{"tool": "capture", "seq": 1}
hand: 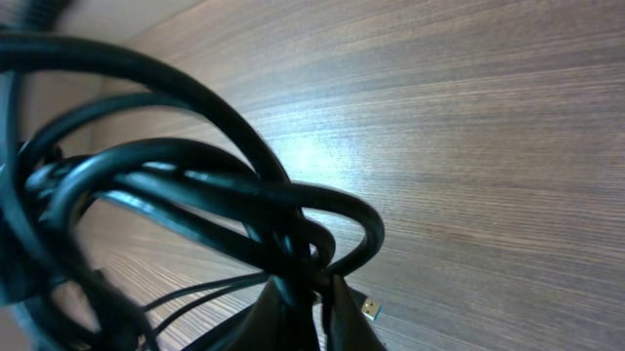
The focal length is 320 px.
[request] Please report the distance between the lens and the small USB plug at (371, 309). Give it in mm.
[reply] 319 millimetres
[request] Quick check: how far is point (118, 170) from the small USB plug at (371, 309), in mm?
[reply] 300 millimetres
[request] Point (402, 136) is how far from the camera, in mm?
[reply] 326 millimetres
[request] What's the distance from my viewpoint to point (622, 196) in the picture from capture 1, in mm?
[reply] 223 millimetres
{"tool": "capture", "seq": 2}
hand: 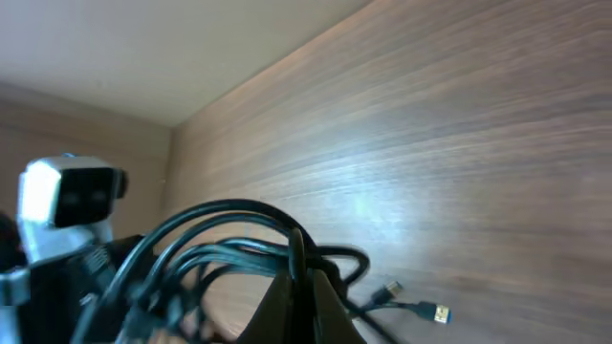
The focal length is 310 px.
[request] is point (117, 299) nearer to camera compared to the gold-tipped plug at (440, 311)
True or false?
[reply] True
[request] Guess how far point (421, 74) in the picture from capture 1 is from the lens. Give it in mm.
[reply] 323 millimetres
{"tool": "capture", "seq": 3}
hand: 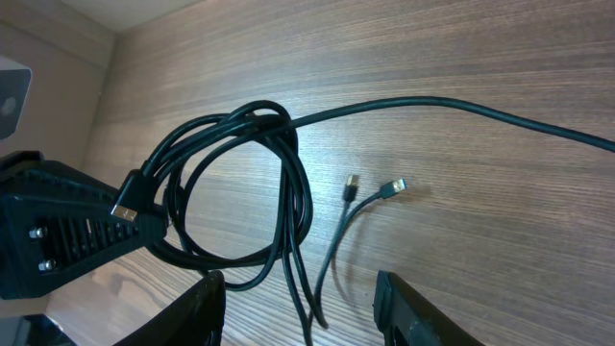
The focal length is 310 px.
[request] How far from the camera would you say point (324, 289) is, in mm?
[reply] 388 millimetres
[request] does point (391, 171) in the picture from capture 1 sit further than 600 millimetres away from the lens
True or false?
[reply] False
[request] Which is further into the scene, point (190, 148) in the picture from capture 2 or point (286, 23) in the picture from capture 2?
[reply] Point (190, 148) in the picture from capture 2
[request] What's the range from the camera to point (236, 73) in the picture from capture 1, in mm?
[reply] 506 millimetres
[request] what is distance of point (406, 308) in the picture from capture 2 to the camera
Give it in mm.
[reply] 334 millimetres
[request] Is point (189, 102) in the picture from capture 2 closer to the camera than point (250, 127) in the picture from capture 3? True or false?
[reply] False
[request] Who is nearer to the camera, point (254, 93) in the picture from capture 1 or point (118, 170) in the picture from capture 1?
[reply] Point (118, 170) in the picture from capture 1
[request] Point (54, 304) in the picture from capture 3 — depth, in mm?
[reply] 784 millimetres
